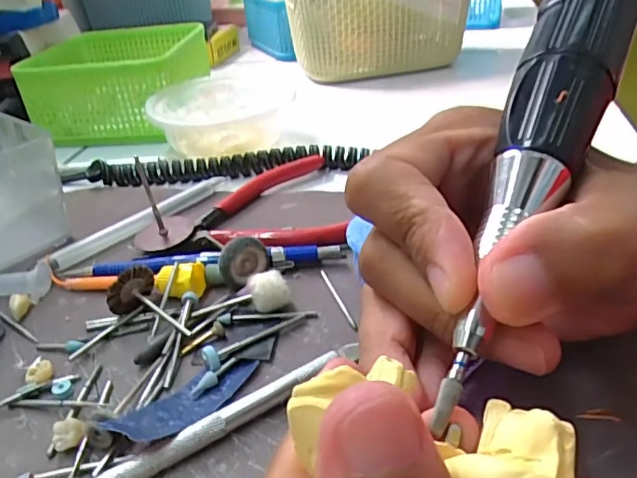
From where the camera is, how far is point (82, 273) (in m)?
0.265

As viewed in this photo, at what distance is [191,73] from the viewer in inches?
17.37

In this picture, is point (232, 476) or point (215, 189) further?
point (215, 189)

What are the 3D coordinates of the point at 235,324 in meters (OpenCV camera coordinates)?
(-0.036, 0.036, 0.233)

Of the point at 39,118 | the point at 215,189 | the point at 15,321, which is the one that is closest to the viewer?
the point at 15,321

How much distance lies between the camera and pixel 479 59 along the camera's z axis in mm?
548

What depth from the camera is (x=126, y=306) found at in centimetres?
23.6

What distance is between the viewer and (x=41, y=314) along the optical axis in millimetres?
247

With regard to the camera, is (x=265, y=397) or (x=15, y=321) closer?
(x=265, y=397)

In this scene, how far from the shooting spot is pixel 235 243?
24.2 centimetres

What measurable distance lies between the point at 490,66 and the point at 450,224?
447 mm

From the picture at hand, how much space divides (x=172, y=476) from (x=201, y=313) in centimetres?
7.4

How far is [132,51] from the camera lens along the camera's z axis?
1.677 ft

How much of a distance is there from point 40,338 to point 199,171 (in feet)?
0.515

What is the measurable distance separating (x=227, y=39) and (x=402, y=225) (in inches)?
21.02

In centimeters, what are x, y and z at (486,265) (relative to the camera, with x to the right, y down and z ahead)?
(3.7, 0.6, 12.3)

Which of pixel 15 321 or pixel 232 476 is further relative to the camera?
pixel 15 321

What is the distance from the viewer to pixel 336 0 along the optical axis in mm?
463

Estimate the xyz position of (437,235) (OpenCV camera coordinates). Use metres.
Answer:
(0.028, -0.001, 0.133)

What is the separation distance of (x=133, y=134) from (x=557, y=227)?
1.183ft

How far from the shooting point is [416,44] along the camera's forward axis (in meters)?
0.499

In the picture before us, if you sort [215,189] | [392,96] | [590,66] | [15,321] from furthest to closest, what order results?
[392,96]
[215,189]
[15,321]
[590,66]

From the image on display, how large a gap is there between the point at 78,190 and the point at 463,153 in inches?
11.07
